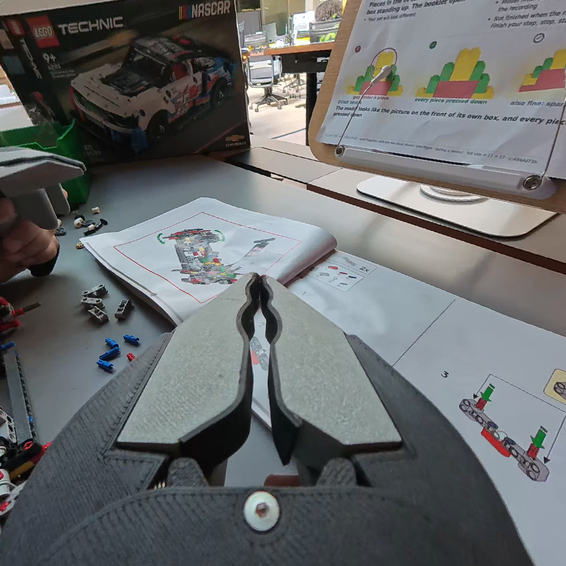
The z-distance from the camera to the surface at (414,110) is 32.6 centimetres.
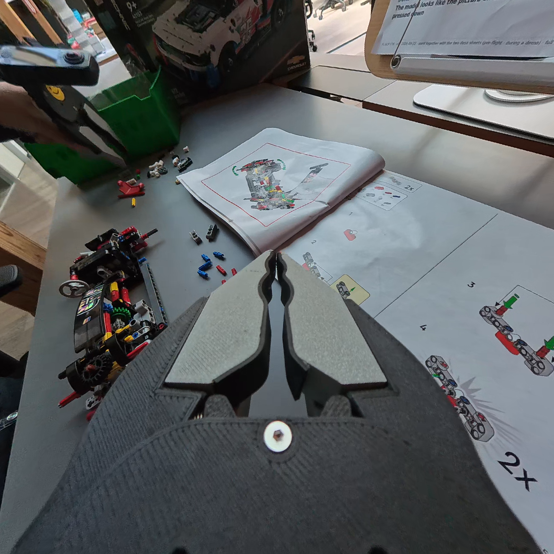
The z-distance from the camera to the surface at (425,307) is 17.7 centimetres.
